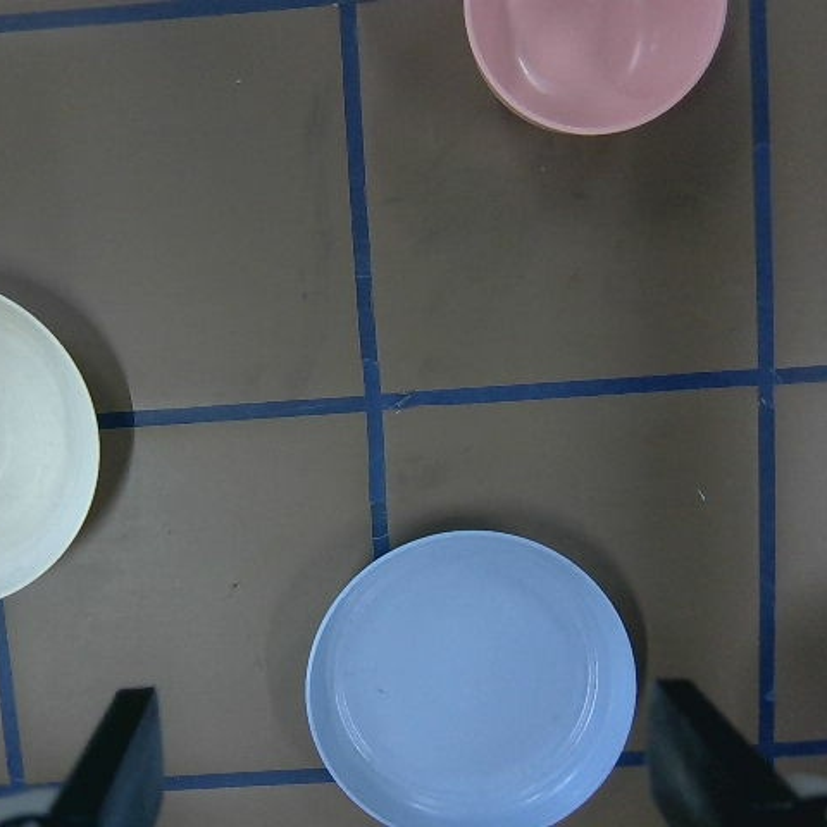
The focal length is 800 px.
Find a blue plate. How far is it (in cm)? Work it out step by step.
Position in the image: (471, 676)
Opposite edges: (307, 678), (634, 678)
Apparent size = 634 - 307 = 327 px
Actual size ≈ 20.2 cm
Depth = focal length · actual size / apparent size = 800 · 20.2 / 327 = 49.4 cm
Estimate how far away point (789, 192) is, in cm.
47.5
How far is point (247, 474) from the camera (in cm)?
49.9
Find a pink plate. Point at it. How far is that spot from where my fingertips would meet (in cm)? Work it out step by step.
Where the fingertips would meet: pixel (400, 707), depth ≈ 16.0 cm
Pink plate: pixel (583, 68), depth ≈ 46.5 cm
Forward = object depth - fingertip depth = 46.5 - 16.0 = 30.5 cm
Right of the fingertips ≈ 12.8 cm
Down from the fingertips ≈ -25.9 cm
Distance = √(forward² + right² + down²) = √(30.5² + 12.8² + (-25.9)²) = 42.0 cm
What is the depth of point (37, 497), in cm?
49.7
